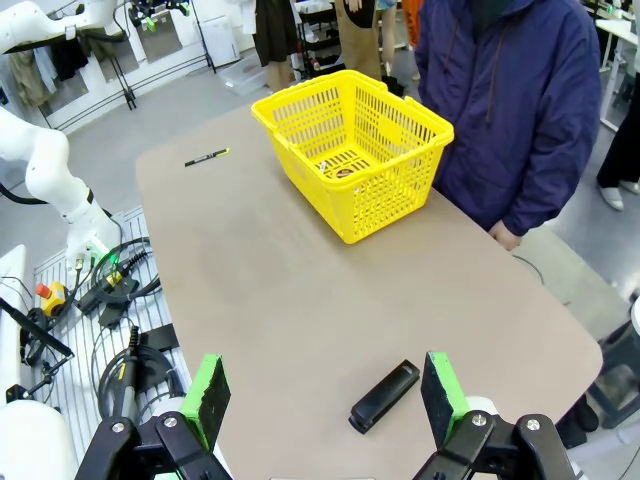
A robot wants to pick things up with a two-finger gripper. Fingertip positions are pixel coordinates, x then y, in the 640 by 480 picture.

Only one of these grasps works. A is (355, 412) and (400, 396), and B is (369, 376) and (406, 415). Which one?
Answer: B

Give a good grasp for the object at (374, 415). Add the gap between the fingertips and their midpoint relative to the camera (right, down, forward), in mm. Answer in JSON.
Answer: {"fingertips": [[370, 385], [399, 411]], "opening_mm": 58, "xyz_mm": [92, 212, 479]}

